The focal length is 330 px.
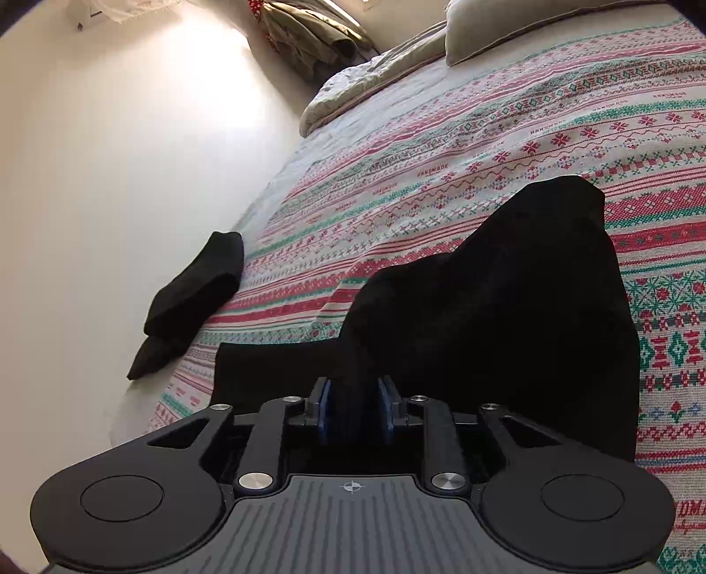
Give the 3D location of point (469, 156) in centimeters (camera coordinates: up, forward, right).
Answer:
(15.2, 29.8, 11.7)

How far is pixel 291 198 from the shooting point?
0.653m

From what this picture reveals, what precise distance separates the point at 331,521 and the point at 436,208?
27.3 centimetres

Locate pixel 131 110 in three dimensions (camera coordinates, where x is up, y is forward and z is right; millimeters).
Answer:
(990, 1165, -1136)

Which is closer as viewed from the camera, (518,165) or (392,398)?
(392,398)

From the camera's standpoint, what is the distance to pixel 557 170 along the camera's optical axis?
7.67 inches

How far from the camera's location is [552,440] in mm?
65

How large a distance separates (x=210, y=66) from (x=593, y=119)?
7.002 ft

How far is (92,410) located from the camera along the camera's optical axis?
961mm

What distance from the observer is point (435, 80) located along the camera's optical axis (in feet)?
1.937

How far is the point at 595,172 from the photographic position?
16.7cm

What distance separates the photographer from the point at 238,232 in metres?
0.723

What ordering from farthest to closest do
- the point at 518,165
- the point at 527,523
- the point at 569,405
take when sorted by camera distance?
the point at 518,165
the point at 569,405
the point at 527,523

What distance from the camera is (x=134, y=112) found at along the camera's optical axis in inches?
46.39

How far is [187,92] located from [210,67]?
28.2cm

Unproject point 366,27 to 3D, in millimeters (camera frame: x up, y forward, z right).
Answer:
(1974, 1720, 82)

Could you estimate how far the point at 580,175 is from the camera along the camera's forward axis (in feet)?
0.577

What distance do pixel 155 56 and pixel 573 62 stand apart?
2.062 meters

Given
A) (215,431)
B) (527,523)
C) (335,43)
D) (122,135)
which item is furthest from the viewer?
(335,43)

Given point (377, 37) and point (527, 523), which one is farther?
point (377, 37)

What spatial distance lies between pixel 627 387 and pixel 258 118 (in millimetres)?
2117

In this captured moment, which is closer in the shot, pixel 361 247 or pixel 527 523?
pixel 527 523

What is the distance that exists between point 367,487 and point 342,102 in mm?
1236
